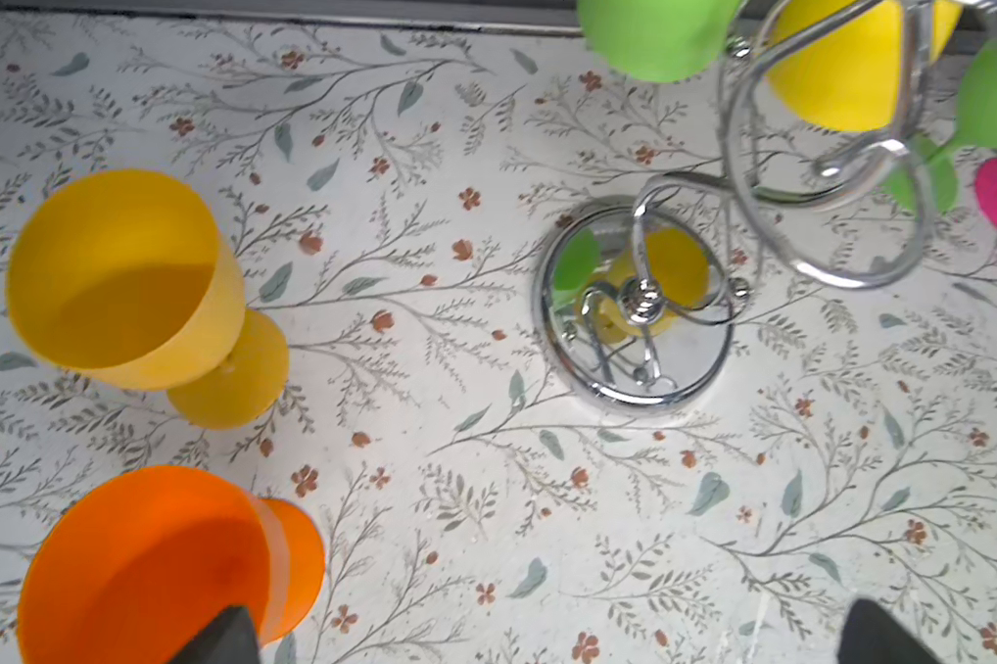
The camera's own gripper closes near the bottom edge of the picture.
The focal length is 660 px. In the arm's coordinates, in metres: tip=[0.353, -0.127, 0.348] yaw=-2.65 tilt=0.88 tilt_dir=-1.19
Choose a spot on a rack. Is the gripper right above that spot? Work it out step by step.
Rack: pixel (647, 368)
Spot straight below the gripper: (465, 592)
Offset right in the picture ~ 0.118 m
Offset up in the picture ~ 0.129 m
Picture right, in the arm's axes = (cos(yaw), sin(yaw)) = (cos(-2.65), sin(-2.65)) = (-0.882, -0.472)
Picture up, in the arm's axes = (-sin(yaw), cos(yaw)) = (0.472, -0.882)
Move = offset right * picture right + offset up * picture up = 0.118 * (-0.882, -0.472) + 0.129 * (0.472, -0.882) = (-0.043, -0.169) m
New position = tip + move = (0.353, -0.127) + (-0.043, -0.169) = (0.310, -0.296) m
Distance to move = sqrt((-0.043)**2 + (-0.169)**2) = 0.174 m
Lined up (within 0.02 m)? 0.174 >= 0.02, so no
